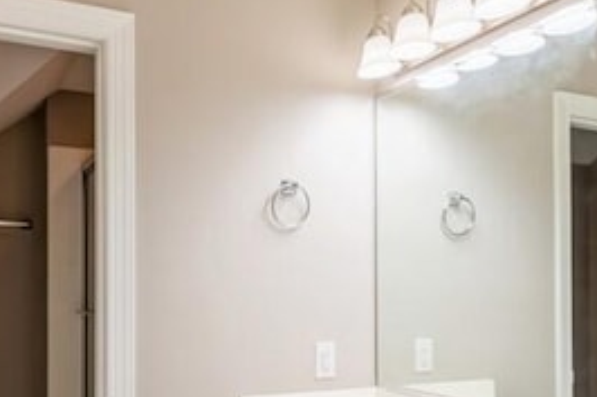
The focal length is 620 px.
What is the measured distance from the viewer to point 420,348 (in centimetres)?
218

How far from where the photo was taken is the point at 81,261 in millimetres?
3505

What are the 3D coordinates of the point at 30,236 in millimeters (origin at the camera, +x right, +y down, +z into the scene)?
(-1674, 236, 3621)

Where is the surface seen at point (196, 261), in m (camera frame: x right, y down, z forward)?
(-0.34, 0.21, 1.96)

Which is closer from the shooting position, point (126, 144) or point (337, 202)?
point (126, 144)

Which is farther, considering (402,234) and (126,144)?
(402,234)

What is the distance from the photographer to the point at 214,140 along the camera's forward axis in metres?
2.06

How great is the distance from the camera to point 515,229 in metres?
2.00

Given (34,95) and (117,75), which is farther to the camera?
(34,95)

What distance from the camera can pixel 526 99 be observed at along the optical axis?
2.01 metres

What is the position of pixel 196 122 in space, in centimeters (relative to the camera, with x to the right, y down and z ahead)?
(-34, -24, 203)

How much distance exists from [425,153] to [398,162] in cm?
10

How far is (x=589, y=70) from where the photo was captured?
183 centimetres

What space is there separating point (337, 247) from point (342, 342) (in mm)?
338

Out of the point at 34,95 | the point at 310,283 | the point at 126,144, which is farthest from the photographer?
the point at 34,95

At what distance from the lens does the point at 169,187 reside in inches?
76.6

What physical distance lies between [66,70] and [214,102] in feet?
4.70

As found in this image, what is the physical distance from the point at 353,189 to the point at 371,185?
81 mm

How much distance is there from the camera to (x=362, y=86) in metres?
2.42

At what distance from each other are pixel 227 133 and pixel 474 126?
2.63ft

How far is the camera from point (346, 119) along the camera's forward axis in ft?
7.75

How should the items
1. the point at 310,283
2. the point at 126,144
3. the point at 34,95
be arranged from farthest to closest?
1. the point at 34,95
2. the point at 310,283
3. the point at 126,144

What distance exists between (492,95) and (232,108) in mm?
817
